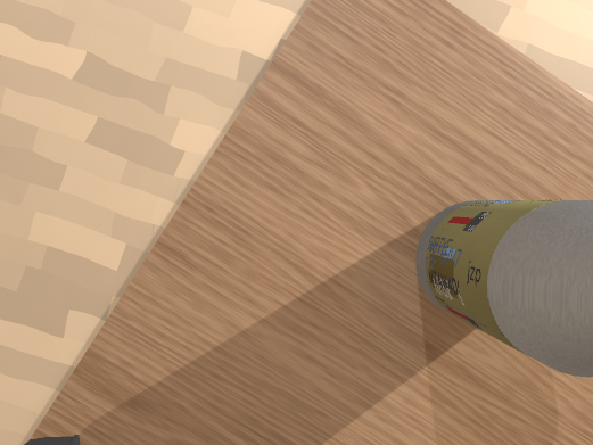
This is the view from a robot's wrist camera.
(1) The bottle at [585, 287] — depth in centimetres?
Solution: roughly 16.2 centimetres
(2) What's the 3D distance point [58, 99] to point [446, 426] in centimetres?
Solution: roughly 23.1 centimetres
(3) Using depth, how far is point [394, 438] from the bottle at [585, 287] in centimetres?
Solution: roughly 14.6 centimetres
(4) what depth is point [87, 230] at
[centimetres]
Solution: roughly 26.5 centimetres
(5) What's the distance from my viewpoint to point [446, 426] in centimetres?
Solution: roughly 28.0 centimetres
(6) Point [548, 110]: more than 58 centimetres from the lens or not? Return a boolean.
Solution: false
